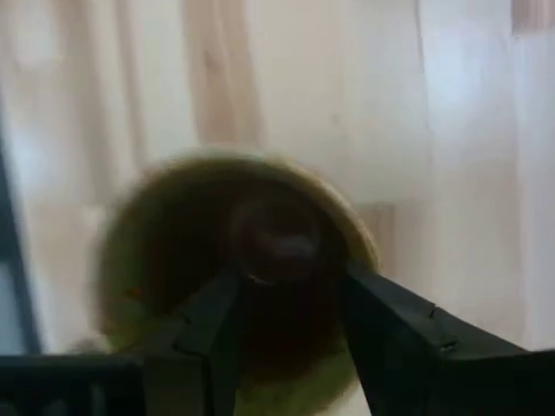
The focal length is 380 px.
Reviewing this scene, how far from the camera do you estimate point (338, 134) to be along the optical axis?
217mm

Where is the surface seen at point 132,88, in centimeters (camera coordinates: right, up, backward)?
(-9.1, 7.5, -23.0)

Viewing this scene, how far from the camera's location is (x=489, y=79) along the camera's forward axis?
0.20 meters

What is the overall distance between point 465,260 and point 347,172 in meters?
0.08

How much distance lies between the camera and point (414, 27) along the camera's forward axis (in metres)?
0.20

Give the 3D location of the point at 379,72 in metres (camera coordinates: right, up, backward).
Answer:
(0.056, 0.074, -0.210)

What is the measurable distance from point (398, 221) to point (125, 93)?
183mm

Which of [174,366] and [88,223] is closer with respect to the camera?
[174,366]

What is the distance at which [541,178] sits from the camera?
8.09 inches

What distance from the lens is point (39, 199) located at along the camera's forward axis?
0.815ft

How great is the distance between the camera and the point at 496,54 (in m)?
0.20

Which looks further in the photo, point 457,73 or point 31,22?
point 31,22

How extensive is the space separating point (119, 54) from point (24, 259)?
0.516 feet

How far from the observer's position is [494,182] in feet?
0.69

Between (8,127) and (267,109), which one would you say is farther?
(8,127)

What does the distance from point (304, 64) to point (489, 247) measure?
145 millimetres

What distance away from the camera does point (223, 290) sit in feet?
0.27
